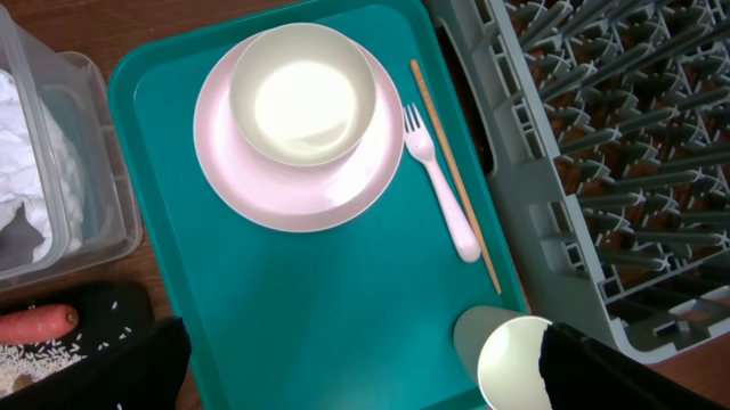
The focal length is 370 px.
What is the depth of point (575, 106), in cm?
35.8
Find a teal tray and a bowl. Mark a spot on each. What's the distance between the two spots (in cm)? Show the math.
Teal tray: pixel (321, 319), depth ≈ 34.3 cm
Bowl: pixel (302, 97), depth ≈ 34.3 cm
Gap across the image ≈ 20.7 cm
Depth gap = 34.3 - 34.3 = 0.0 cm
Total distance = √(gap across the image² + depth gap²) = √(20.7² + 0.0²) = 20.7 cm
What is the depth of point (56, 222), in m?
0.245
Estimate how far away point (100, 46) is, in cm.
34.0
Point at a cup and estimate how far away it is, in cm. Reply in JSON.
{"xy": [497, 334], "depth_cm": 27.2}
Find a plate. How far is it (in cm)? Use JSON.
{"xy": [292, 198], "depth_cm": 34.0}
